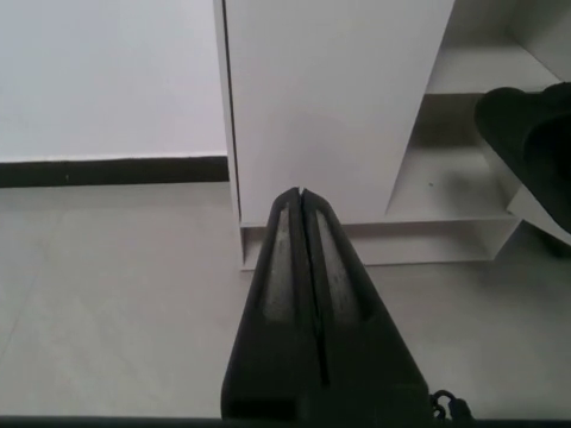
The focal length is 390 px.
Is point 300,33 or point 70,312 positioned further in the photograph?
point 70,312

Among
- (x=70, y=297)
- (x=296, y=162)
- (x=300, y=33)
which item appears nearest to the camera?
(x=300, y=33)

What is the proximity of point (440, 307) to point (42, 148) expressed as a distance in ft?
2.408

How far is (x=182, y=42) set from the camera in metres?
0.572

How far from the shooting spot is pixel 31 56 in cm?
56.2

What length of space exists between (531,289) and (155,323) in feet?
2.026

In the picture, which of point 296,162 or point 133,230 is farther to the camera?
point 133,230

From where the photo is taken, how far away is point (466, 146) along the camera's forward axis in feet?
2.152

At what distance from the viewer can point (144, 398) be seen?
508mm

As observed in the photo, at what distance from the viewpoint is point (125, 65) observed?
0.587m

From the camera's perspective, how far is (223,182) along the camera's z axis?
75.5 centimetres

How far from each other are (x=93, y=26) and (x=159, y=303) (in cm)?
42.2

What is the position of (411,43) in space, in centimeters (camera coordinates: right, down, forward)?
(12.0, -16.5, 38.1)

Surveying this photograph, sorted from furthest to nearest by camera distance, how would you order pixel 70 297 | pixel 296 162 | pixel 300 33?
pixel 70 297
pixel 296 162
pixel 300 33

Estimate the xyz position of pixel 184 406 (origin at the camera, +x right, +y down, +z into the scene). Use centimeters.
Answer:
(-13.5, 25.7, 50.6)

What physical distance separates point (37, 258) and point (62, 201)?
0.123 metres

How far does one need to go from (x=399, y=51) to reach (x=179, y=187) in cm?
48.6

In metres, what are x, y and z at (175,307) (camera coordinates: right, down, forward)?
(-0.174, 0.146, 0.596)

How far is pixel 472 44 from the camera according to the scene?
0.558 meters

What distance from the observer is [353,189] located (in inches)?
20.44

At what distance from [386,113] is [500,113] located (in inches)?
4.44

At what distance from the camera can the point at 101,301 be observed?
0.593 m
